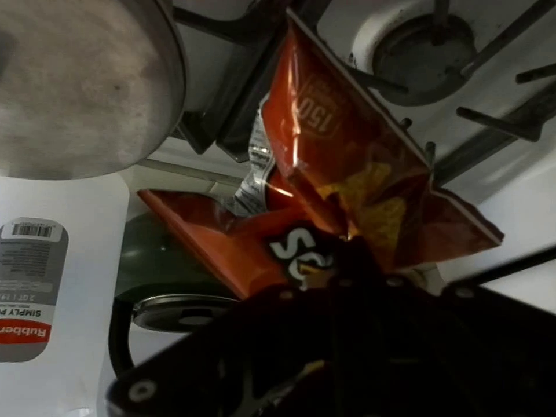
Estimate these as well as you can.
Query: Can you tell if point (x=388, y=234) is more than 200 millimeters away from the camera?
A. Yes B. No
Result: B
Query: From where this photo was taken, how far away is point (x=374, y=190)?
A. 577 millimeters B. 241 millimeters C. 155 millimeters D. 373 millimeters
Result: C
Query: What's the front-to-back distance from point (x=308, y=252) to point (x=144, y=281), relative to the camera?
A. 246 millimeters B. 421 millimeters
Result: A
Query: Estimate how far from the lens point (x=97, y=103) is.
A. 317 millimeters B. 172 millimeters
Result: B
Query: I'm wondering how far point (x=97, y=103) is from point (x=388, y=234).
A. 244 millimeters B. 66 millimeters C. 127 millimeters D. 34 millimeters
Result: C
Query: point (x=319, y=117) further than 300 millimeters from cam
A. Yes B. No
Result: B
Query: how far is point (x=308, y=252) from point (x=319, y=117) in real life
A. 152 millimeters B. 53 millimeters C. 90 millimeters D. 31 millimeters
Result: B
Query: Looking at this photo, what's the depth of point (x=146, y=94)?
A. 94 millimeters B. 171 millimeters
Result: B
